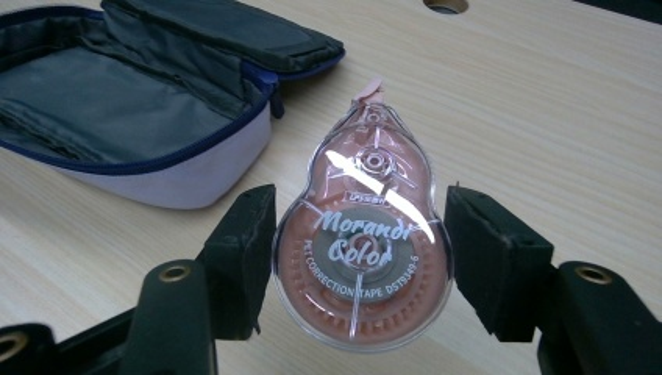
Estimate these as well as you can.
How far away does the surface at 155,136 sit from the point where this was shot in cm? 23.2 cm, roughly.
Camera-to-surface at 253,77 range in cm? I'd say 22.6 cm.
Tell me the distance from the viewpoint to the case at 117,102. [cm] The camera is 24.9 cm from the case at 117,102.
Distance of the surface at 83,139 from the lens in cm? That's 22.0 cm.
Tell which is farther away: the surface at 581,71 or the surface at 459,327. The surface at 581,71.
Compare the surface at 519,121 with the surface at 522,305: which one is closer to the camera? The nearer one is the surface at 522,305.
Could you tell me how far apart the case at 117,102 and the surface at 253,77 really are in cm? Just about 10.9 cm.
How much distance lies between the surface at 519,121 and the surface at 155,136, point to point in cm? The distance is about 27.2 cm.
